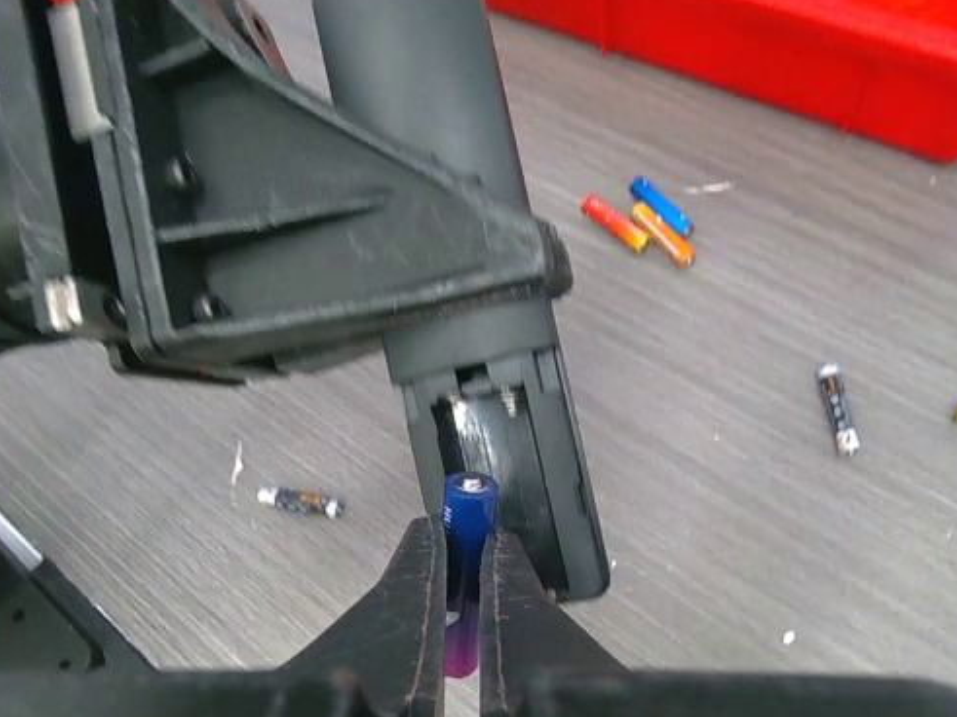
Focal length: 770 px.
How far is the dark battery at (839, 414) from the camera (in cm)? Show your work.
Physical size ~ 4.4 cm
Edges: (825, 365), (851, 455)
Size in pixels = sqrt((851 - 825)**2 + (455 - 365)**2) = 94 px
Depth = focal length * physical size / size in pixels = 770 * 4.4 / 94 = 36.0 cm
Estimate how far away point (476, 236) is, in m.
0.15
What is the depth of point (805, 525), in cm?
34.1
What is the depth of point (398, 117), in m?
0.16
